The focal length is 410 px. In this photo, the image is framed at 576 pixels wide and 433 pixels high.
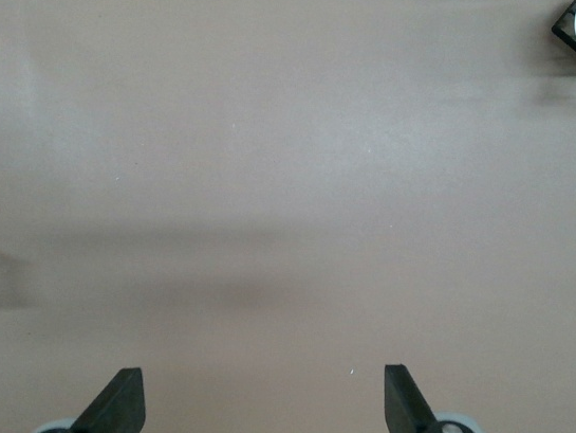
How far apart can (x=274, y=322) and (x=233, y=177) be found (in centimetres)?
21.8

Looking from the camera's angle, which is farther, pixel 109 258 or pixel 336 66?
pixel 109 258

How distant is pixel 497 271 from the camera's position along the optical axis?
1.856ft

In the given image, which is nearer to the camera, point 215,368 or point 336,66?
point 336,66

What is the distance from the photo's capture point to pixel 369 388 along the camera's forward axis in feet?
1.952

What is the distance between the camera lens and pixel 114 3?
566 mm

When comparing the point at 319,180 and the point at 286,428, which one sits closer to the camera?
the point at 319,180

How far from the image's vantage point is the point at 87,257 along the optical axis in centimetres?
60.5

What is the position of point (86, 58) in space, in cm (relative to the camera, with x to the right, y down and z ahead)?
(-28.3, -22.1, 57.7)

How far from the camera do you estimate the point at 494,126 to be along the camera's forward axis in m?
0.548

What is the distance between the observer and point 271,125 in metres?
0.568

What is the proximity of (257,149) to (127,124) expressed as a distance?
0.189 meters

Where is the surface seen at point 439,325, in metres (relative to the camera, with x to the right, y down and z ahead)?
(0.217, 0.156, 0.579)

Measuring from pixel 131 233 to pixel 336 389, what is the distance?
37.8cm

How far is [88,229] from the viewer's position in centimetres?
60.1

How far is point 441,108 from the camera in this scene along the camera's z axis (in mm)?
550

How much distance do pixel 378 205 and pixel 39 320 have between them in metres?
0.536

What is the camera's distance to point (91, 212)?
0.598 metres

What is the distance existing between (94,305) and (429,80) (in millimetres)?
578

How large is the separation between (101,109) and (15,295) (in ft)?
1.025

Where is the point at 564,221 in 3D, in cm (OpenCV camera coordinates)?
(38.1, 0.7, 55.3)
